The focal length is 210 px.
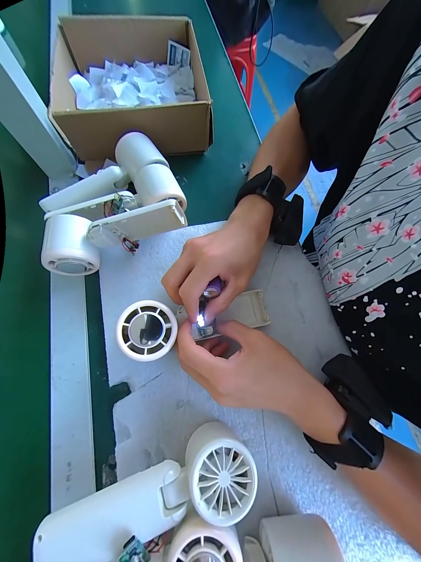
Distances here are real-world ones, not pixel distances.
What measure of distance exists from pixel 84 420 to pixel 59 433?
0.03 meters

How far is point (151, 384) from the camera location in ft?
0.75

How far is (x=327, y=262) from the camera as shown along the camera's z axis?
0.834ft

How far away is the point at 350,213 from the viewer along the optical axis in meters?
0.22

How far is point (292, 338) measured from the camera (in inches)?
10.01

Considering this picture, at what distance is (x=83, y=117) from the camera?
26.2 centimetres

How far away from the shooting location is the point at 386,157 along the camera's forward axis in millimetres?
186

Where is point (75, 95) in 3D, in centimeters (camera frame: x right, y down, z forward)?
(-21.3, -29.3, 33.3)

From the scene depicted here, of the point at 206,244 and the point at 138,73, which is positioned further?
the point at 138,73

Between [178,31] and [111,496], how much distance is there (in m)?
0.61

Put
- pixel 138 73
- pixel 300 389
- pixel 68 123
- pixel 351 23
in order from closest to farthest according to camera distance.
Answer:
pixel 300 389
pixel 68 123
pixel 138 73
pixel 351 23

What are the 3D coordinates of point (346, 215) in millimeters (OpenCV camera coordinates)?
(143, -69, 221)

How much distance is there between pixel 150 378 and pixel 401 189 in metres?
0.30

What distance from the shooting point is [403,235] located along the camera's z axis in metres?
0.19

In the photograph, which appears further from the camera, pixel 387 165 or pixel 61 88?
pixel 61 88

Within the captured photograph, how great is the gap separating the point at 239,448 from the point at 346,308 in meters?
0.18

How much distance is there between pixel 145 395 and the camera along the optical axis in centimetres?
22.4

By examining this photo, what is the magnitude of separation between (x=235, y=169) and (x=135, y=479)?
1.298ft

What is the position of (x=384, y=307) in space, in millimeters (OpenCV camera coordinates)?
(179, 28, 215)

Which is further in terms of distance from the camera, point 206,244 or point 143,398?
point 143,398

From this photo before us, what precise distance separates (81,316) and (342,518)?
1.148ft

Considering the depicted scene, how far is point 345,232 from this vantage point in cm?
22.5

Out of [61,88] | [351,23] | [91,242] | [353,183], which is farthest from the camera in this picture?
[351,23]
